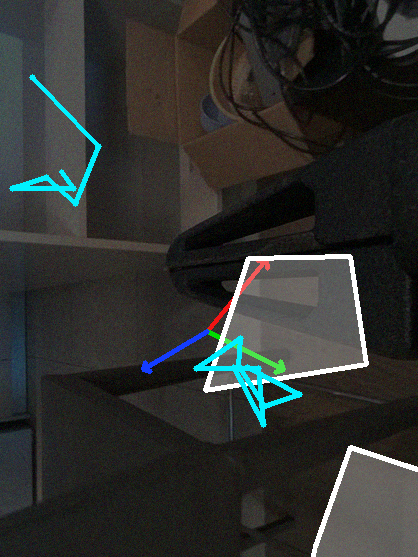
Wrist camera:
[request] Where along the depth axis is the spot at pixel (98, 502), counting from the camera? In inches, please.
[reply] 11.8 in
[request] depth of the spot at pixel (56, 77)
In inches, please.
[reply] 36.2 in
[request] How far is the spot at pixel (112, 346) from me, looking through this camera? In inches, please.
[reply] 65.4 in
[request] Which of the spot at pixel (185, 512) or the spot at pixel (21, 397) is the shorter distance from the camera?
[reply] the spot at pixel (185, 512)
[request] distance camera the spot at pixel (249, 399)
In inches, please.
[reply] 43.3 in
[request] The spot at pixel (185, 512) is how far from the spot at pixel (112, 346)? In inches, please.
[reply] 54.0 in
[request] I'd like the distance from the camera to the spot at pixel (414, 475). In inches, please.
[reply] 30.8 in
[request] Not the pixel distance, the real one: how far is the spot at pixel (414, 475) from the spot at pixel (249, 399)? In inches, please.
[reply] 16.4 in
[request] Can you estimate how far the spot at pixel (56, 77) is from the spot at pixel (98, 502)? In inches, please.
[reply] 34.2 in
